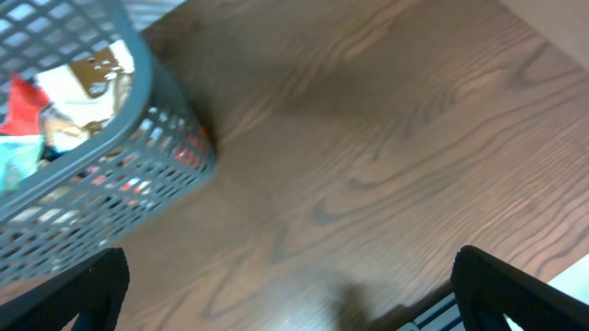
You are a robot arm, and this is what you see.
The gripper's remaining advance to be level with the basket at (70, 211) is 22 cm.
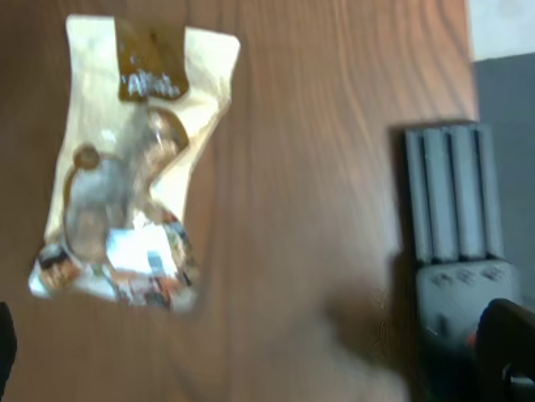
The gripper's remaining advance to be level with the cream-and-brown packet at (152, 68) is 27 cm.
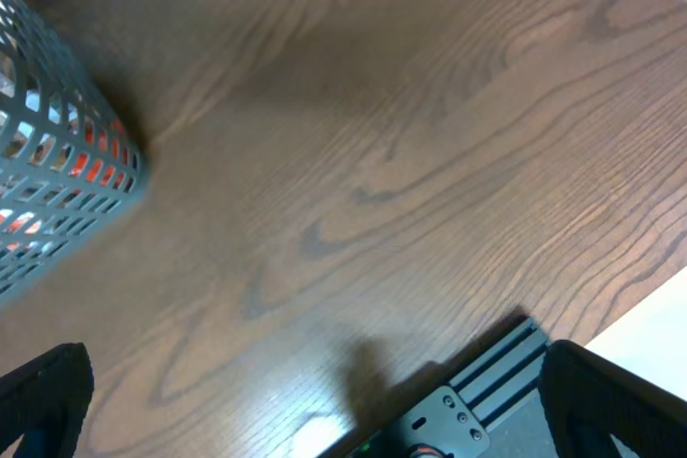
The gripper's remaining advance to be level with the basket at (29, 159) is 21 cm.
